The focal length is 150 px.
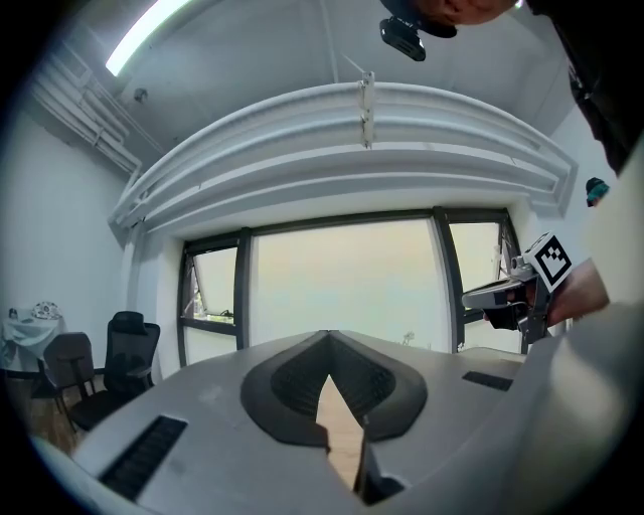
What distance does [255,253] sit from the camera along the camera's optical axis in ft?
4.177

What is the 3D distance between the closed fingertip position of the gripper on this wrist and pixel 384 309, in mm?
1059

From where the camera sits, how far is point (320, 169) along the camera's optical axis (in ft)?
3.163

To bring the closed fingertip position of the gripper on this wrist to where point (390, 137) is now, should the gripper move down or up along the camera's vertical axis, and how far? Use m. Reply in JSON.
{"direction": "up", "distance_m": 0.731}

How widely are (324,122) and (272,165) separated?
44.4cm

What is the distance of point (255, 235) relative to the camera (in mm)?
1293

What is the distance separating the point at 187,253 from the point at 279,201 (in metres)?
1.297

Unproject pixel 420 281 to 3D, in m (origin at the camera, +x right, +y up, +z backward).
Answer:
(0.718, -0.182, -1.029)

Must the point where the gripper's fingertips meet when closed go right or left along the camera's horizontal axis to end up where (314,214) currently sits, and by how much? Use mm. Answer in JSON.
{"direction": "left", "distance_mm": 85}

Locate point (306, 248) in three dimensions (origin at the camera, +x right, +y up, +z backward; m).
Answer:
(-0.145, 0.065, -1.215)

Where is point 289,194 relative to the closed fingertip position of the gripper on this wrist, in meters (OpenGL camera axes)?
(-0.245, 0.476, -0.861)

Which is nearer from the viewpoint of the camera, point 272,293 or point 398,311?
point 398,311

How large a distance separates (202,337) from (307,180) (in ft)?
5.542

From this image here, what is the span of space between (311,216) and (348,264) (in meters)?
0.471

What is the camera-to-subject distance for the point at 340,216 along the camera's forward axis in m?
1.180

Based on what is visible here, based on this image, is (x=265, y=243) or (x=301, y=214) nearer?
(x=301, y=214)

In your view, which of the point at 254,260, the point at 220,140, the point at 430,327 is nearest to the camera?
the point at 220,140

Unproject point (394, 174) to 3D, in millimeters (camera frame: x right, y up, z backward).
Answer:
(479, 563, -908)

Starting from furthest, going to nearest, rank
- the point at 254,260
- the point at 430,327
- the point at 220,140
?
the point at 254,260, the point at 430,327, the point at 220,140

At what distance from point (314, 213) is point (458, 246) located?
126.5cm

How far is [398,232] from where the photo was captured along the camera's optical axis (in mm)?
1138

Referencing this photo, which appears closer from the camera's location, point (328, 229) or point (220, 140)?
point (220, 140)

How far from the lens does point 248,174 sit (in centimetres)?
94.3

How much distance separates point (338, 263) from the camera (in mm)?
1151

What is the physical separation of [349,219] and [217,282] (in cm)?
136.8

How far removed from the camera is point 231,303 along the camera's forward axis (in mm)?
1248

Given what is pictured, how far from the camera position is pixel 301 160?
88.9 cm
